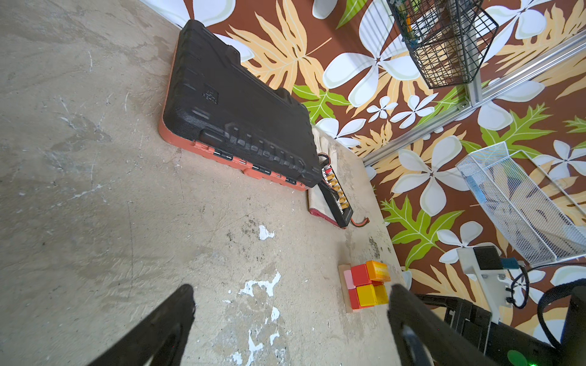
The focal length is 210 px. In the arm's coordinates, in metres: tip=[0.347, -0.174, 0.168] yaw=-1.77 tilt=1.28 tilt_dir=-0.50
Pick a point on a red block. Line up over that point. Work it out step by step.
Red block: pixel (361, 278)
Spot straight below the gripper: (162, 331)
Offset right in the image ≈ 0.281 m
Offset up in the image ≈ 0.083 m
Image right, in the arm's axes = (cos(yaw), sin(yaw)) = (cos(-1.77), sin(-1.77)) = (-0.198, -0.980)
Image up, in the arm's axes = (-sin(yaw), cos(yaw)) = (0.980, -0.198)
Move = offset right × image right + offset up × image up = 0.281 × (-0.198, -0.980) + 0.083 × (0.980, -0.198) = (0.026, -0.292) m
Goal = tip + move = (0.347, -0.174) + (0.026, -0.292) = (0.373, -0.466) m
Distance to move = √(0.026² + (-0.292)²) = 0.293 m
Lined up already (within 0.02 m)? 0.293 ≥ 0.02, so no
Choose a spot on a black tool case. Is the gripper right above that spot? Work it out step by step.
Black tool case: pixel (224, 111)
Spot straight below the gripper: (162, 331)
Offset right in the image ≈ -0.026 m (measured parallel to the ground, though from here the point appears right of the landing spot)
Offset up in the image ≈ 0.211 m
Image right, in the arm's axes = (cos(yaw), sin(yaw)) = (cos(-1.77), sin(-1.77)) = (-0.198, -0.980)
Image up, in the arm's axes = (-sin(yaw), cos(yaw)) = (0.980, -0.198)
Move = offset right × image right + offset up × image up = -0.026 × (-0.198, -0.980) + 0.211 × (0.980, -0.198) = (0.212, -0.016) m
Goal = tip + move = (0.347, -0.174) + (0.212, -0.016) = (0.559, -0.190) m
Distance to move = √(0.212² + (-0.016)²) = 0.213 m
Lined up (within 0.02 m)? 0.213 ≥ 0.02, so no
